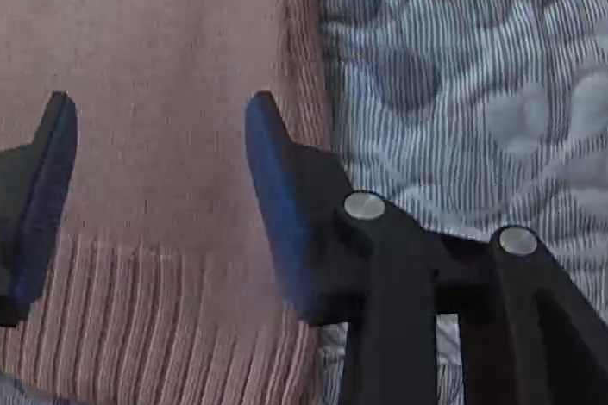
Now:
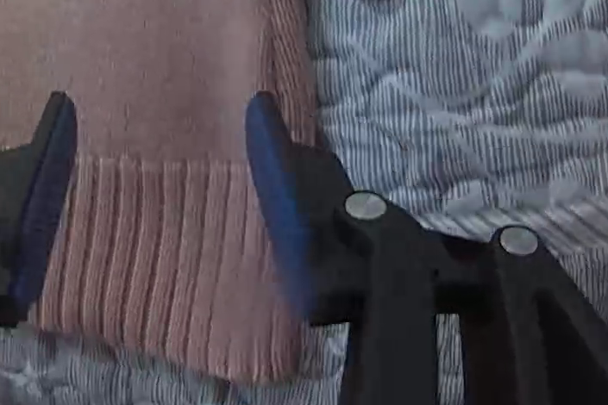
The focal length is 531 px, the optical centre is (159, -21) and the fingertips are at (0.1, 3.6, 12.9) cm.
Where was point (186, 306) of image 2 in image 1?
[198, 386]
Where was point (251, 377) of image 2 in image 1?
out of view
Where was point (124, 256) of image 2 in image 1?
[140, 338]
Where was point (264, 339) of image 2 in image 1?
out of view
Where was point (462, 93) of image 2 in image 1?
[481, 209]
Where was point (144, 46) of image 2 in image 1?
[165, 136]
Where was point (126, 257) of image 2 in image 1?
[142, 339]
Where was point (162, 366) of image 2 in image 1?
out of view
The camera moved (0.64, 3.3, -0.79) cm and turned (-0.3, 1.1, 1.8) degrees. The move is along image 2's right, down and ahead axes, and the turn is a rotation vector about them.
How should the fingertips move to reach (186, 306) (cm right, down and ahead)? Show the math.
Same point in image 1: (198, 386)
Lens distortion: too large to triangulate
Depth ≈ 15.9 cm
Right of the camera ≈ 0.9 cm
Down from the camera ≈ 11.4 cm
From the fingertips = (right, down, depth) - fingertips = (0.9, 11.4, 15.9) - (0.1, 3.6, 12.9) = (0.8, 7.8, 3.0) cm
Between the fingers? no
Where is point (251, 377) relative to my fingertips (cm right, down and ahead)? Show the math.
Same point in image 1: out of view, so can't triangulate
Depth ≈ 13.5 cm
Right of the camera ≈ 3.0 cm
Down from the camera ≈ 13.0 cm
From the fingertips = (right, down, depth) - fingertips = (3.0, 13.0, 13.5) - (0.1, 3.6, 12.9) = (2.9, 9.4, 0.6) cm
Between the fingers? no
